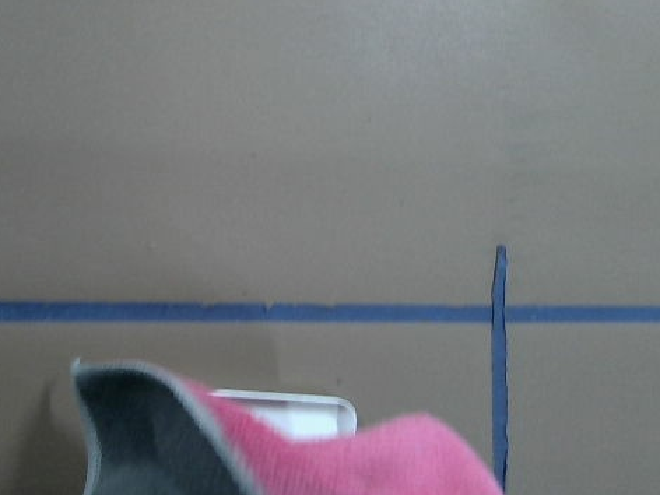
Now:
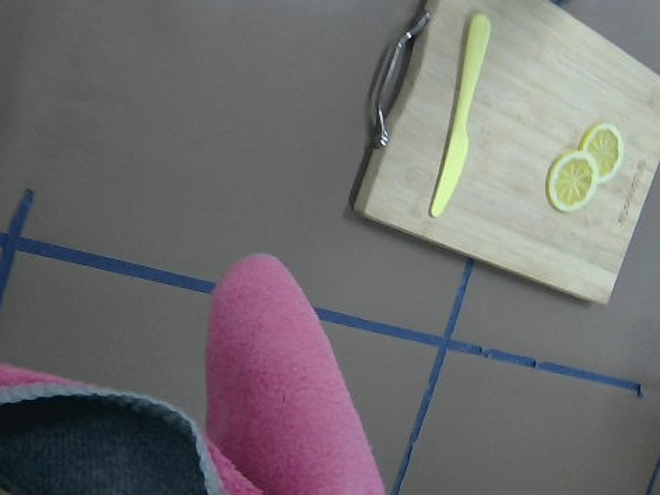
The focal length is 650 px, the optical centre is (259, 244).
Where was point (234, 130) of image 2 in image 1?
out of view
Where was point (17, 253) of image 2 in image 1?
[508, 326]
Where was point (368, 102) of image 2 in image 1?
out of view
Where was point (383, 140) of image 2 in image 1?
out of view
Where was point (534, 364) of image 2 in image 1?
out of view
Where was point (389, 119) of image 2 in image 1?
out of view
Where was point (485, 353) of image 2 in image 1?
out of view
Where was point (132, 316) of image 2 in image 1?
[644, 371]
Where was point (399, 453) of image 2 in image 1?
out of view
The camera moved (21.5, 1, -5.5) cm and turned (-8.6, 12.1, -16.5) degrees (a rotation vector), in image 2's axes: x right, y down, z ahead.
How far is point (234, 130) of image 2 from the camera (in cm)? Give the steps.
Match in image 1: out of view, so can't triangulate
Depth ~ 49.4 cm
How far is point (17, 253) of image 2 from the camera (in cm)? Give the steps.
Match in image 1: (508, 326)
Lens distortion: small
Without the rotation = (508, 326) rotated by (8.6, -12.1, 16.5) degrees = (342, 271)
Disparity in x = 342 - 17 = 325 px
Pixels from centre = 342 - 259 = 83 px
Depth = (focal length * move right - pixels from centre * move ahead) / disparity = (650 * 21.5 - 83 * (-5.5)) / 325 = (13975 - (-456.5)) / 325 = 14431.5 / 325 = 44.4 cm
